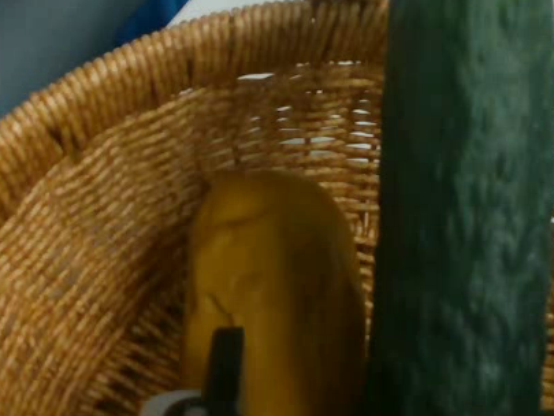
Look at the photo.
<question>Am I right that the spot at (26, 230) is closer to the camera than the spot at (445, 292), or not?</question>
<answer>Nope</answer>
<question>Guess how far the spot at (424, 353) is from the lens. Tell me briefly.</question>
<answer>Close to 16.7 cm.</answer>
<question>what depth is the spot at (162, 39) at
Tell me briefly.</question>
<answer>21.6 cm from the camera.</answer>
